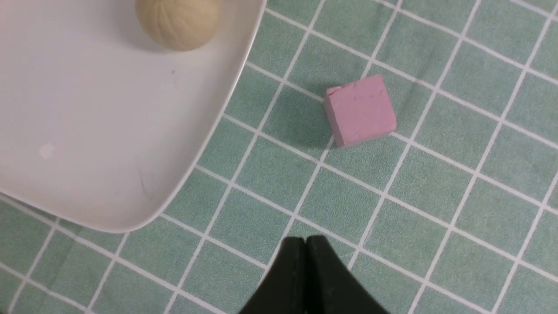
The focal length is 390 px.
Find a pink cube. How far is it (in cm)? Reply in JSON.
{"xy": [360, 110], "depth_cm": 23.1}
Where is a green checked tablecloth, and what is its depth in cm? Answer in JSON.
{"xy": [457, 209], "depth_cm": 25.8}
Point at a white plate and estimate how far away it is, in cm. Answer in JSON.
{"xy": [87, 144], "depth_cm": 27.3}
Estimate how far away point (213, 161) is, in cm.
26.7
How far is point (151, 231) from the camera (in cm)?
26.7
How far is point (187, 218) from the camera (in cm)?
26.5
